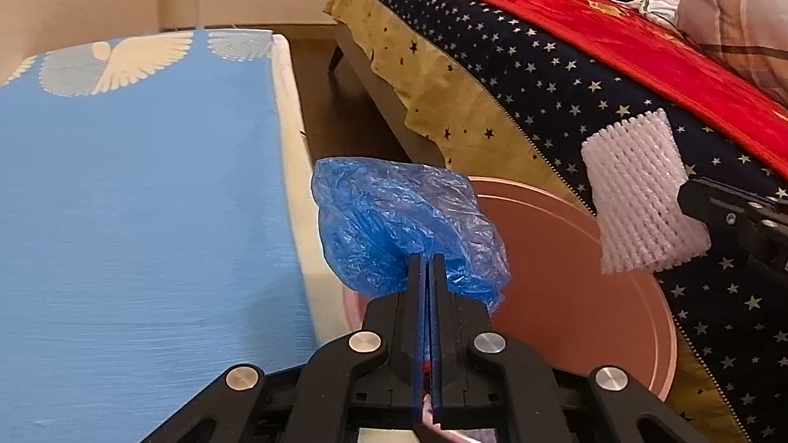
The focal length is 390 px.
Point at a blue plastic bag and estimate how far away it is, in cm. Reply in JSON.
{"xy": [383, 212], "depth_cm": 13.5}
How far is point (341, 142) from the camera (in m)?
1.026
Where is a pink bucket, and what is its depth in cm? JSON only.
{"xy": [585, 319], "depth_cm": 33.1}
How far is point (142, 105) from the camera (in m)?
0.335
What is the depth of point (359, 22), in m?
0.962
